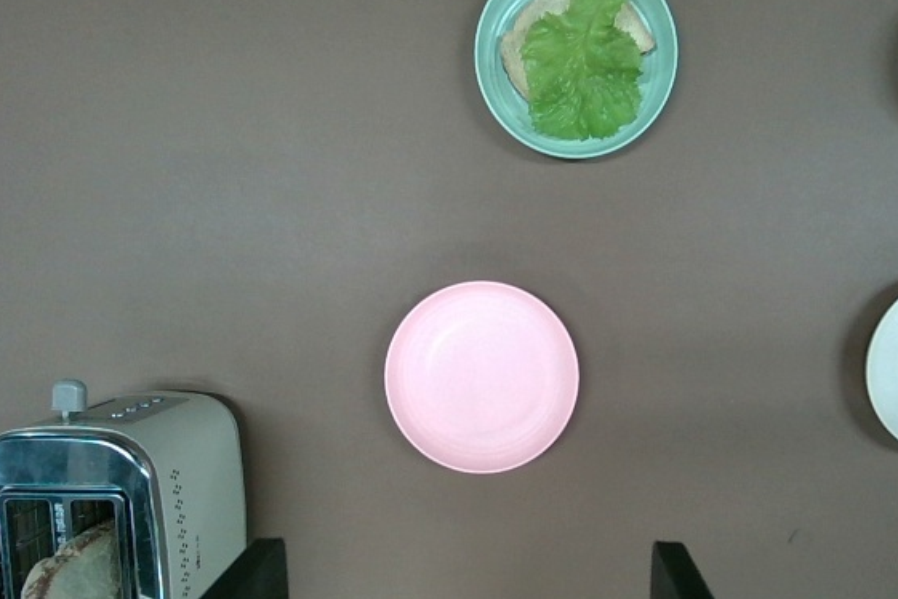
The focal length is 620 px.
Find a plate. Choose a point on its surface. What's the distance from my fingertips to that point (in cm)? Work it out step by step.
Where the fingertips would meet: pixel (468, 579), depth ≈ 16.4 cm
Plate: pixel (482, 377), depth ≈ 66.1 cm
Ahead = object depth − fingertip depth = 66.1 − 16.4 = 49.7 cm
Right of the fingertips ≈ -1.6 cm
Down from the fingertips ≈ -2.8 cm
Straight-line distance = √(ahead² + right² + down²) = √(49.7² + (-1.6)² + (-2.8)²) = 49.8 cm
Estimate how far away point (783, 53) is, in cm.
62.7
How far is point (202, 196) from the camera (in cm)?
64.1
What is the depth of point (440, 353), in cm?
65.8
